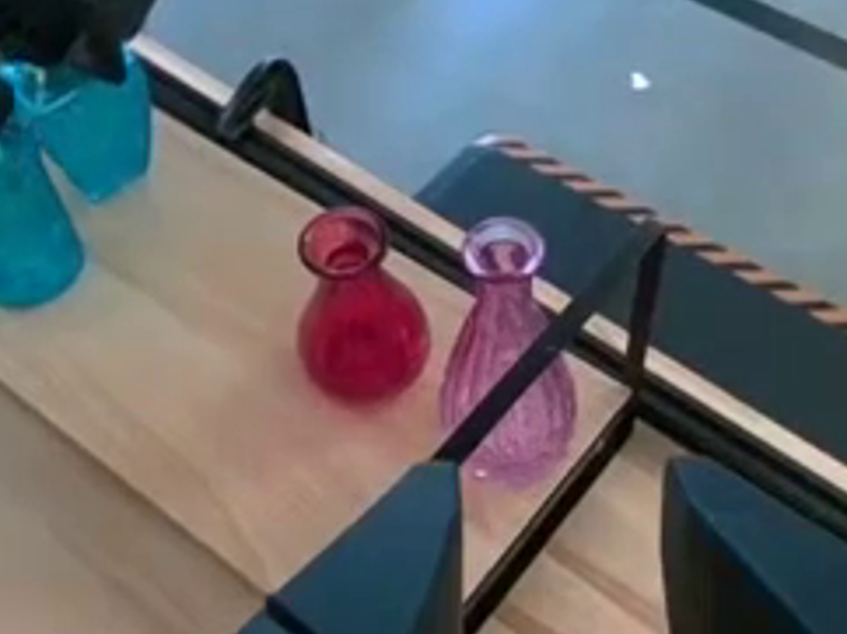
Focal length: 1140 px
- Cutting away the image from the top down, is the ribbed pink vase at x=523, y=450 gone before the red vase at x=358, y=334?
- No.
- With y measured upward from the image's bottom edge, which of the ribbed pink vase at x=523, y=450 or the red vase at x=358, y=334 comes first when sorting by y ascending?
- The ribbed pink vase.
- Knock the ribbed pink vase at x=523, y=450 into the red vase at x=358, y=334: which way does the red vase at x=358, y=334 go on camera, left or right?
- Left.
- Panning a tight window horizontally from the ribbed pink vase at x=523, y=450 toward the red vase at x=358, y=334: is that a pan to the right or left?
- Left.
